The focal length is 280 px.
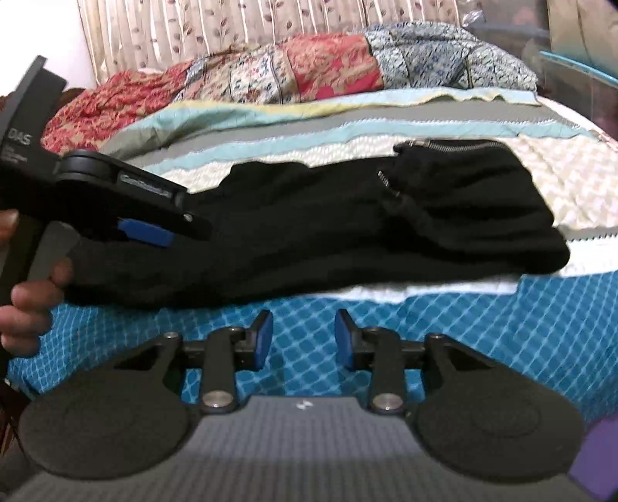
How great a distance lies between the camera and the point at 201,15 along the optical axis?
1.013 meters

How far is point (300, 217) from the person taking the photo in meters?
0.295

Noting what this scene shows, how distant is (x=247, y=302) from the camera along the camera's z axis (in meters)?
0.243

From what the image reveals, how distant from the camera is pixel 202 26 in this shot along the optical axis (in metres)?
1.057

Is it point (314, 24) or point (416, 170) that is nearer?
point (416, 170)

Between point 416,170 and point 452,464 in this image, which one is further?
point 416,170

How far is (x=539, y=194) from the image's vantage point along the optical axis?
0.675 ft

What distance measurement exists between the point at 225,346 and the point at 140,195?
0.121 meters

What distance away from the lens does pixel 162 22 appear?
3.353 ft

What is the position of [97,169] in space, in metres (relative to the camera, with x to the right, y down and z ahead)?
(-0.116, -0.044, 0.128)

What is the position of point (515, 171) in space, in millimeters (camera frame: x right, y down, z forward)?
(222, -80, 233)

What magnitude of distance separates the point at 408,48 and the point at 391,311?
78.8cm

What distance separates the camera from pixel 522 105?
487 mm

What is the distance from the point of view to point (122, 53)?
43.44 inches

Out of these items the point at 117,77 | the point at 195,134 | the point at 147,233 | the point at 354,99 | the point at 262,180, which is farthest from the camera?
the point at 117,77

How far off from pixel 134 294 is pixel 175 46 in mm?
1482

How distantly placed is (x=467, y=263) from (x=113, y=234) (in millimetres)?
271

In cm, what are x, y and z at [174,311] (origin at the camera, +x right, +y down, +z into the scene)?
(-12.1, 6.0, 24.7)

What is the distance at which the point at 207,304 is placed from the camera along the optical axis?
246 millimetres

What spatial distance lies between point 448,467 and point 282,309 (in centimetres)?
20.1

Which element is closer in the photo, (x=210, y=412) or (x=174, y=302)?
(x=210, y=412)

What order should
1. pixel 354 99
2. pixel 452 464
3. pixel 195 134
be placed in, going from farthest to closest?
1. pixel 195 134
2. pixel 354 99
3. pixel 452 464

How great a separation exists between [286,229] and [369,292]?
0.104 meters
